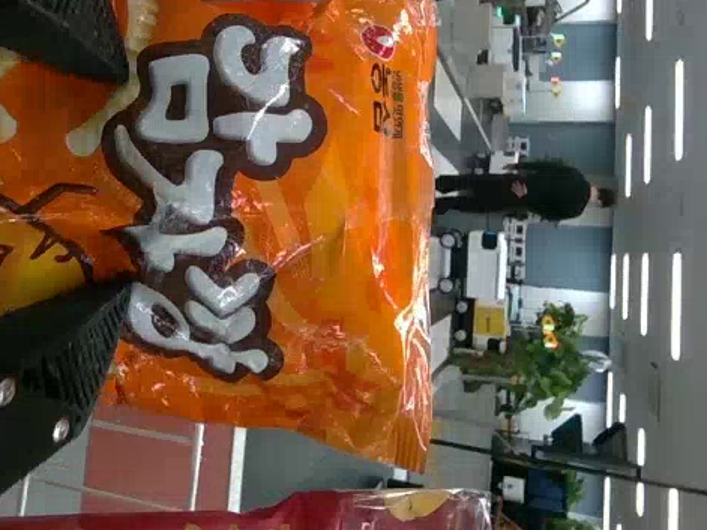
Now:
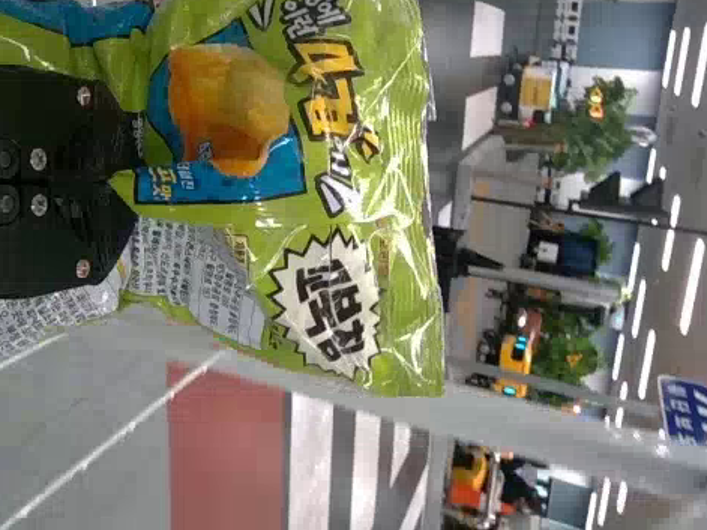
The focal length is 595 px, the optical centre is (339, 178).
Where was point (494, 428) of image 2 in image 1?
out of view
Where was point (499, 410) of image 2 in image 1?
out of view
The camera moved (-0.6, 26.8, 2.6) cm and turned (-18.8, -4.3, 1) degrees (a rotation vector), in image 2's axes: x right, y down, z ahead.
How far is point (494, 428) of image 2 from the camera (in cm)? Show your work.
In image 1: out of view, so can't triangulate
Estimated depth ≈ 22.8 cm
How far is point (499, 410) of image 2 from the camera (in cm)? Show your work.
In image 1: out of view, so can't triangulate
Estimated depth ≈ 23.0 cm
